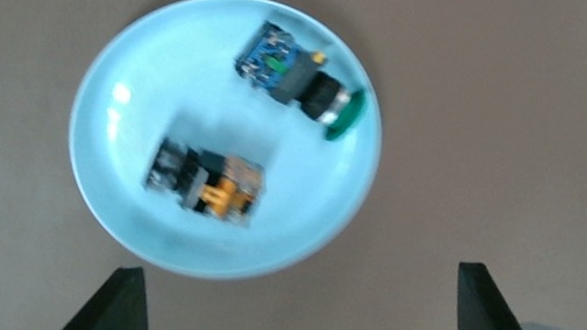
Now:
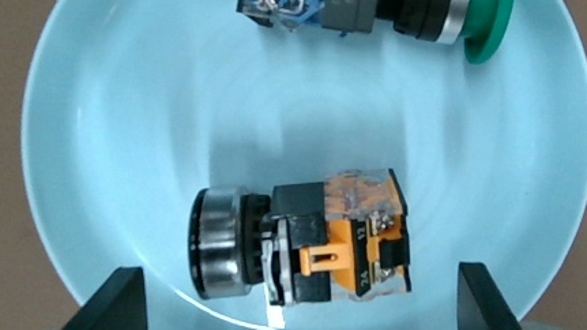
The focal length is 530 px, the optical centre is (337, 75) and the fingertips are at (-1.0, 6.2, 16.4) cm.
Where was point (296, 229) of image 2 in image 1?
[205, 175]
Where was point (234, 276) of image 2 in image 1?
[163, 185]
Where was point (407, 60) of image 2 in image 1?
[297, 118]
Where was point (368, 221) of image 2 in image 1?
[241, 187]
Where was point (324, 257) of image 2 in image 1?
[214, 195]
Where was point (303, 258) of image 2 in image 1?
[203, 190]
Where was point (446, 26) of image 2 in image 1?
[322, 116]
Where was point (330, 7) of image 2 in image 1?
[278, 89]
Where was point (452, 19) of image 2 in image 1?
[327, 117]
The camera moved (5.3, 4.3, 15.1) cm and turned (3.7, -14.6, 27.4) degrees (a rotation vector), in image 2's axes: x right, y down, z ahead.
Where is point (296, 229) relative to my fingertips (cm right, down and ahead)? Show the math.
Same point in image 1: (205, 175)
Lens distortion: small
With the camera's turn undone = (205, 175) rotated by (-3.7, 14.6, -27.4) degrees = (405, 226)
Shift in x = 405 - 296 = 109 px
Pixels from centre = 405 - 337 = 68 px
Depth = (focal length * move right - pixels from centre * move ahead) / shift = (530 * 5.3 - 68 * 15.1) / 109 = (2809 - 1026.8) / 109 = 1782.2 / 109 = 16.4 cm
Right of the camera = (x - centre x) * depth / focal length = (296 - 337) * 16.4 / 530 = -1.3 cm
Down from the camera = (y - centre y) * depth / focal length = (229 - 75) * 16.4 / 530 = 4.8 cm
From the fingertips = (right, down, depth) - fingertips = (-1.3, 4.8, 16.4) - (-1.0, 6.2, 16.4) = (-0.3, -1.4, 0.0) cm
Between the fingers? maybe
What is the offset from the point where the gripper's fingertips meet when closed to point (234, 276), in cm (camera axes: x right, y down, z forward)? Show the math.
Same point in image 1: (163, 185)
Lens distortion: small
With the camera's turn undone = (163, 185) rotated by (-3.7, 14.6, -27.4) degrees = (373, 251)
Shift in x = 373 - 234 = 139 px
Pixels from centre = 373 - 337 = 36 px
Depth = (focal length * move right - pixels from centre * move ahead) / shift = (530 * 5.3 - 36 * 15.1) / 139 = (2809 - 543.6) / 139 = 2265.4 / 139 = 16.3 cm
Right of the camera = (x - centre x) * depth / focal length = (234 - 337) * 16.3 / 530 = -3.2 cm
Down from the camera = (y - centre y) * depth / focal length = (276 - 75) * 16.3 / 530 = 6.2 cm
From the fingertips = (right, down, depth) - fingertips = (-3.2, 6.2, 16.3) - (-1.0, 6.2, 16.4) = (-2.2, 0.0, -0.1) cm
Between the fingers? maybe
